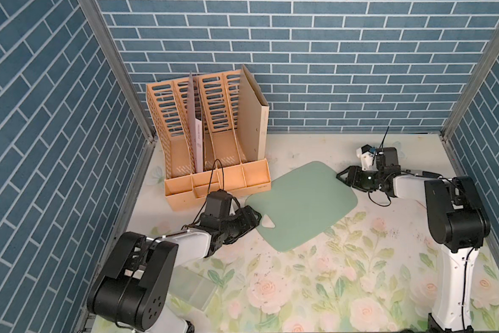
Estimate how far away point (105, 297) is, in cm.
45.3
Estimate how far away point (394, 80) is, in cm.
108.3
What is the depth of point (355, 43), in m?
0.980
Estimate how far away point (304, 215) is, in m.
1.001
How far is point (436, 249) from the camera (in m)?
0.630
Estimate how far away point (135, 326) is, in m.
0.450
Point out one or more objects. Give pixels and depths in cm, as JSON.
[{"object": "white papers in organizer", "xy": [195, 130], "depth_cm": 87.2}]
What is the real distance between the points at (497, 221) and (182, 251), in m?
0.959
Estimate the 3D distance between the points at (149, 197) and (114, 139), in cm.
22.2
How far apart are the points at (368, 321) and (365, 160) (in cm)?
46.2
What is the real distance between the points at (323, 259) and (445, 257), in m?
0.378
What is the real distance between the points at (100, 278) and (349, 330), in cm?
60.4
